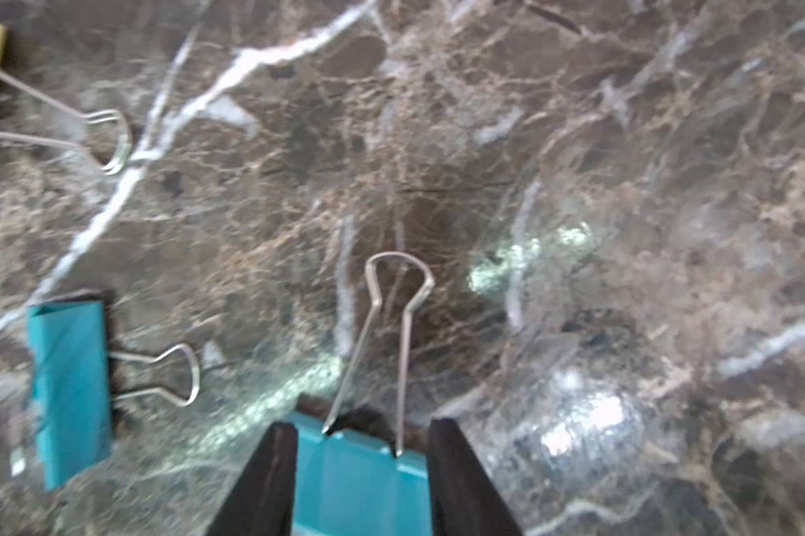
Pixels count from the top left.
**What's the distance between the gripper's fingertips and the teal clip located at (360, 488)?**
1.5 in

